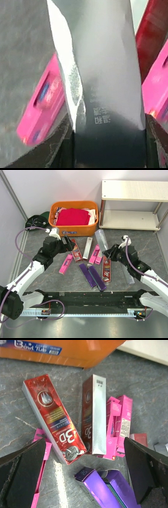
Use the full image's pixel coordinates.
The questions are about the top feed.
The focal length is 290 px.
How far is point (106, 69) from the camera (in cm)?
12.5
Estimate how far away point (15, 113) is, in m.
0.534
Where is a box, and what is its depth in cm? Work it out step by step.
Location: (88, 35)
Endpoints: (53, 40), (133, 29)
Apparent size = sqrt((133 - 53)^2 + (40 - 29)^2) = 81 px
Actual size: about 3.5 cm
Depth = focal length * actual size / apparent size = 290 * 3.5 / 81 = 12.5 cm
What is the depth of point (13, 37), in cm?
58.4
